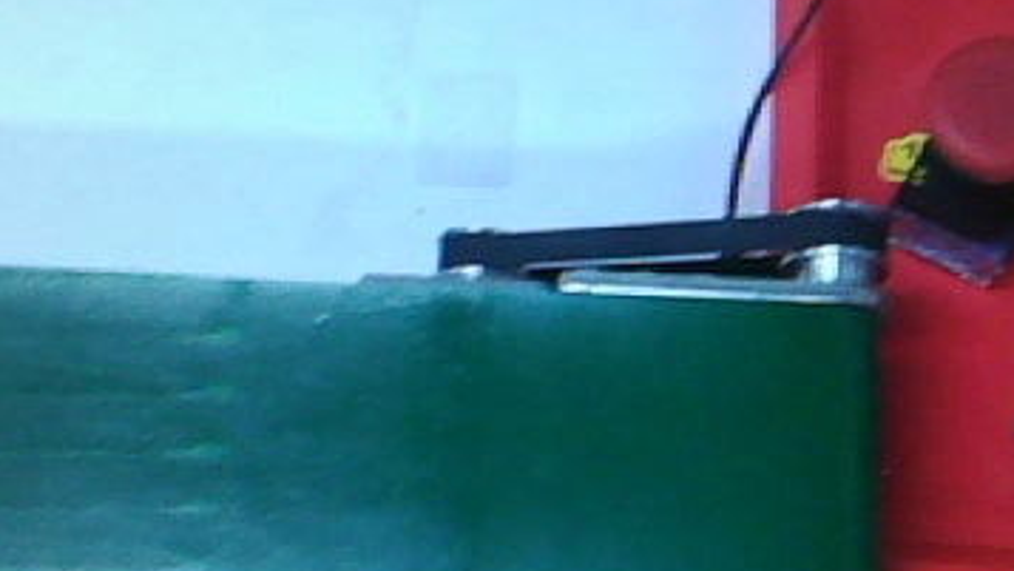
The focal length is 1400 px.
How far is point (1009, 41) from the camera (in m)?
0.347
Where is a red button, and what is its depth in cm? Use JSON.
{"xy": [1004, 103], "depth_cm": 34.2}
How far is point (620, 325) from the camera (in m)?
0.338
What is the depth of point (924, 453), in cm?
39.0
